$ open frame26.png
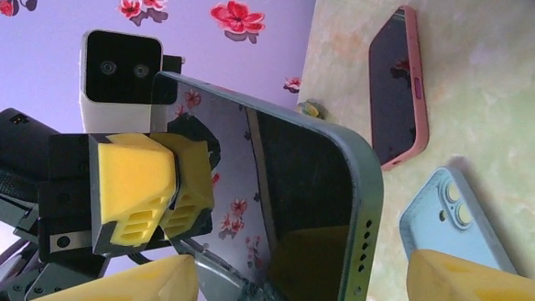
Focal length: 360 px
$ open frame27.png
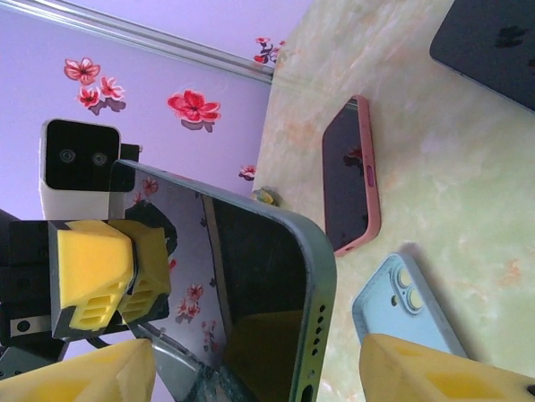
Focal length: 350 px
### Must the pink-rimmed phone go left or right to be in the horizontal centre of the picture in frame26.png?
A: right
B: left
B

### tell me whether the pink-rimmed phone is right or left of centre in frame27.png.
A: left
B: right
B

